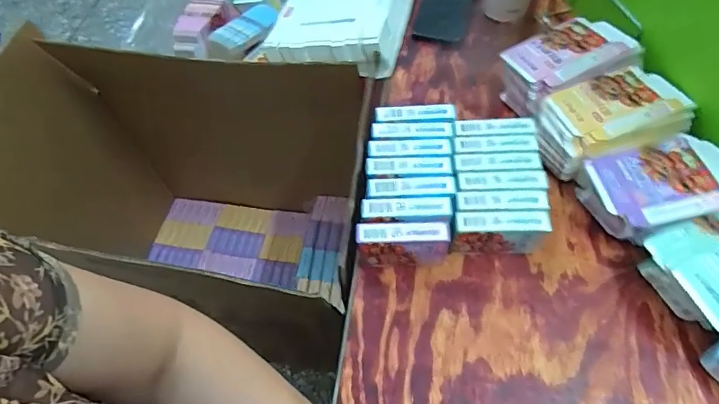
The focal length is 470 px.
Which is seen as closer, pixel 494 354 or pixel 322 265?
pixel 494 354

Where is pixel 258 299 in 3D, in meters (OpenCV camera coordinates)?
(-0.164, 0.158, 0.768)

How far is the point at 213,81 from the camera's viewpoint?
71.0cm

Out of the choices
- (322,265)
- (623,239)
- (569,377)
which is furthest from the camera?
(322,265)

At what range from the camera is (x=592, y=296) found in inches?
19.37

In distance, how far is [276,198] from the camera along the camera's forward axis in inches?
43.30

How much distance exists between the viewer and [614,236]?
51.8 centimetres

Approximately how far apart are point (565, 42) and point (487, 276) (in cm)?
31.3

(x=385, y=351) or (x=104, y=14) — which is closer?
(x=385, y=351)

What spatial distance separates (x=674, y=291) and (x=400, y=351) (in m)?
0.274

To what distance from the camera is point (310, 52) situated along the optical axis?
666 millimetres

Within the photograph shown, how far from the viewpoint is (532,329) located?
0.478 metres

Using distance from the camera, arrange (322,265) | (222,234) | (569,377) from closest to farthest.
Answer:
1. (569,377)
2. (322,265)
3. (222,234)

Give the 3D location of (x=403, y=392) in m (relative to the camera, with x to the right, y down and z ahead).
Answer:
(0.042, 0.182, 0.457)

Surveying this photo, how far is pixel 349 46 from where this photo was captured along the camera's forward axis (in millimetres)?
647

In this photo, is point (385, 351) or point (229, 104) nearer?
point (385, 351)

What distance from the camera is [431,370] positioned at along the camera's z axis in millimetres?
466

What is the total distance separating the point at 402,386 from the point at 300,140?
18.35 inches

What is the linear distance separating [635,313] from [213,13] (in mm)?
827

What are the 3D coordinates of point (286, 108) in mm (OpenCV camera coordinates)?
(-114, -148, 732)

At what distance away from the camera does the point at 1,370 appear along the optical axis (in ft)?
0.741

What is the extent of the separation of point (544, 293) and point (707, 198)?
0.186 metres

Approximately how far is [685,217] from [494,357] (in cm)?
23.9
